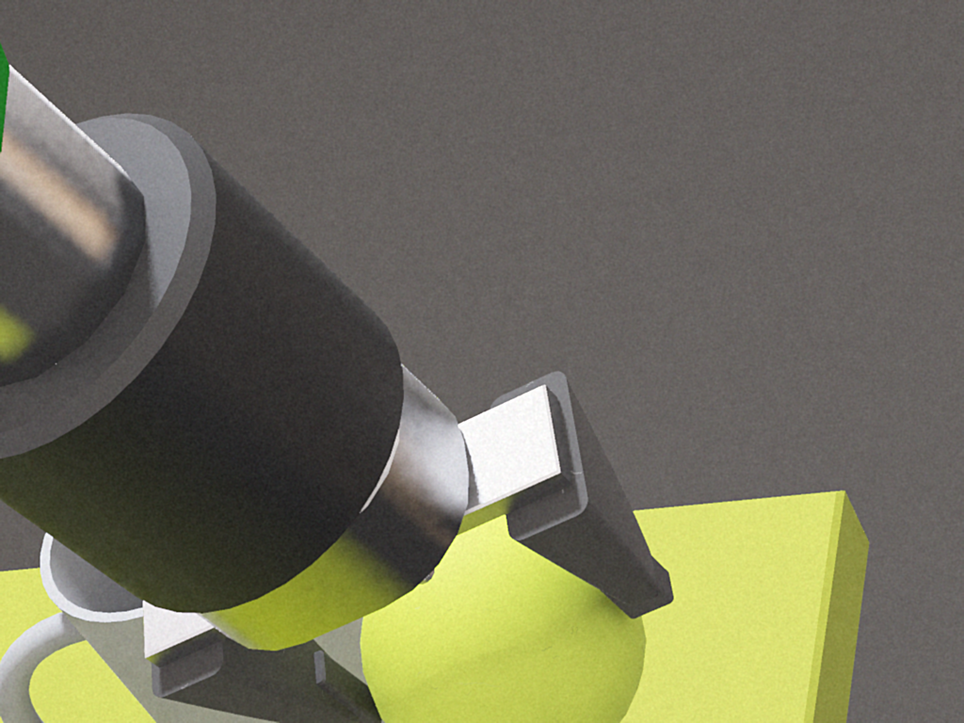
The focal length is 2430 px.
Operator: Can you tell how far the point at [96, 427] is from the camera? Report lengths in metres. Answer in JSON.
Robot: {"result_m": 0.402}
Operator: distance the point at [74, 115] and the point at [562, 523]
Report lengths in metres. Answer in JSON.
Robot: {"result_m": 2.226}
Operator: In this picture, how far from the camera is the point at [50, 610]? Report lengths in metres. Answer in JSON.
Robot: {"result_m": 0.844}
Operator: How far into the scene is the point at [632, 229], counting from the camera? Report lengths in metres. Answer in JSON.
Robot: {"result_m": 2.130}
